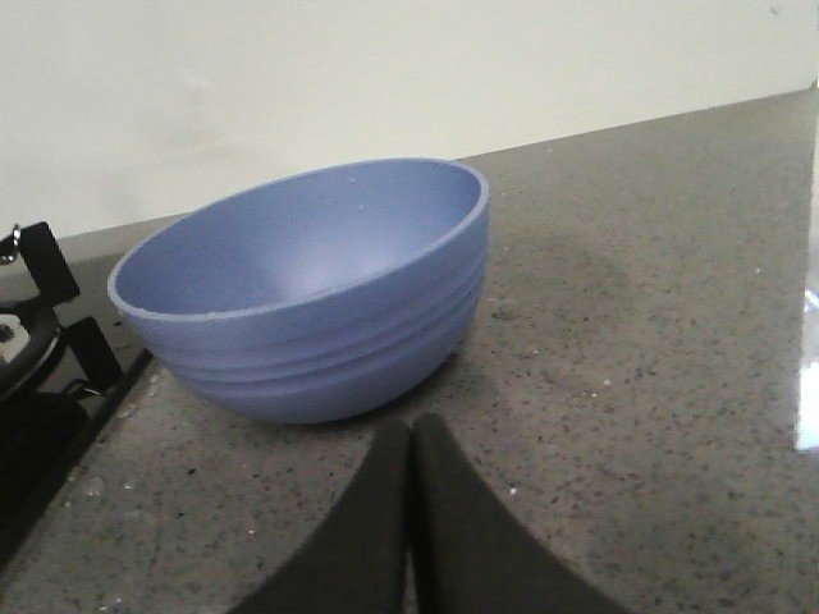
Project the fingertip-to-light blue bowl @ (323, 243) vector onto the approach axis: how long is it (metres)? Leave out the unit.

0.213

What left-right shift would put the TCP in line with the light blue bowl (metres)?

left: 0.045

